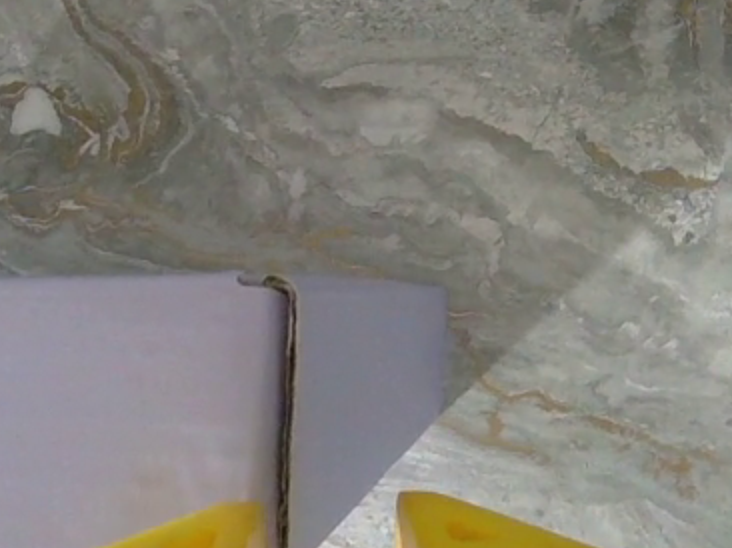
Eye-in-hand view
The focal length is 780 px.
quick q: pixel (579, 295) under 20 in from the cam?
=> yes
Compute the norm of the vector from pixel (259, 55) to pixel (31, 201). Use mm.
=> Roughly 100 mm in a straight line.
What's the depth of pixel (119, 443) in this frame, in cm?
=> Looks like 10.7 cm.
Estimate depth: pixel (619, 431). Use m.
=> I'd say 0.228 m.
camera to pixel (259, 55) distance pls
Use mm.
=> Its depth is about 256 mm.
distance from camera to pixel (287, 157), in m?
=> Looks like 0.253 m.
